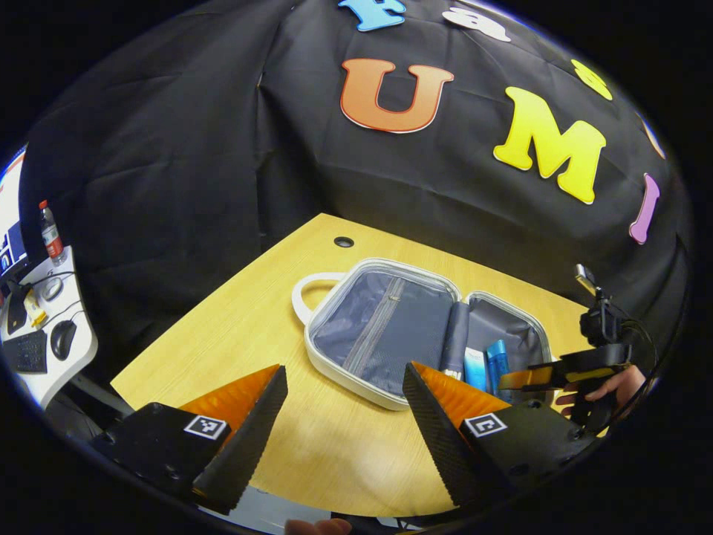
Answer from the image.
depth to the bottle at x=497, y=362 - 314 millimeters
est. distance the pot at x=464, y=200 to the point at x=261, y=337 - pot not found
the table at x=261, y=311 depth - 340 millimeters
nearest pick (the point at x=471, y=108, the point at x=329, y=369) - the point at x=329, y=369
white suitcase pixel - x=350, y=375
